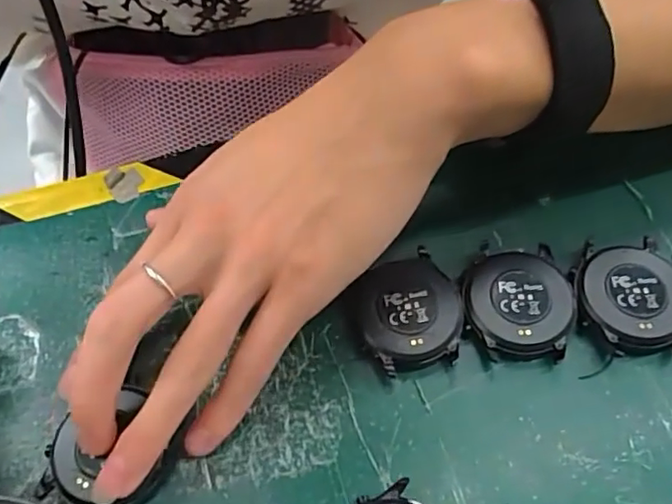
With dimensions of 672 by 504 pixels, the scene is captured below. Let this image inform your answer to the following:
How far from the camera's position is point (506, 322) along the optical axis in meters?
0.232

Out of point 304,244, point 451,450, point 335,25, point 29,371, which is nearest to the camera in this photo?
point 304,244

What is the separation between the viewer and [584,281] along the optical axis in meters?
0.242

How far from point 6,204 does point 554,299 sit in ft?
0.857

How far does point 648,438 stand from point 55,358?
0.780 feet

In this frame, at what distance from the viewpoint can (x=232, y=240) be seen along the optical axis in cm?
20.3

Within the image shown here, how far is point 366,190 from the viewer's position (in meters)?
0.202

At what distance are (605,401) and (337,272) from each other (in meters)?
0.117

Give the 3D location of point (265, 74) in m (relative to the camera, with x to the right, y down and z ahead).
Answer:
(-0.049, -0.125, 0.408)

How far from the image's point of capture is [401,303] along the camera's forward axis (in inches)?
9.39

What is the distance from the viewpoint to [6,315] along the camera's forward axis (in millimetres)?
255

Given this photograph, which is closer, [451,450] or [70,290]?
[451,450]

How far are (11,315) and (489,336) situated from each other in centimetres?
20.5

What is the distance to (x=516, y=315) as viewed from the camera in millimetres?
233

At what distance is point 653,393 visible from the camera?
226 millimetres

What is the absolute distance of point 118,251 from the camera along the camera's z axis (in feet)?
0.894

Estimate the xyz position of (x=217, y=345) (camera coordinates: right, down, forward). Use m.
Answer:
(-0.041, 0.033, 0.204)

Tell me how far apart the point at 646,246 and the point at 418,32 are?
0.135m

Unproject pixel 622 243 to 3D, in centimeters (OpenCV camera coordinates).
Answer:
(12.5, -0.4, 25.4)

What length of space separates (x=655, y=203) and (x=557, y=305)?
8.1 cm

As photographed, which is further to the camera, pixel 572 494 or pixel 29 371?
pixel 29 371

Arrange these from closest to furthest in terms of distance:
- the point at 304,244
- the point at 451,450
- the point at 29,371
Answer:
the point at 304,244 → the point at 451,450 → the point at 29,371

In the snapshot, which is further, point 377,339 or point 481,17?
point 377,339
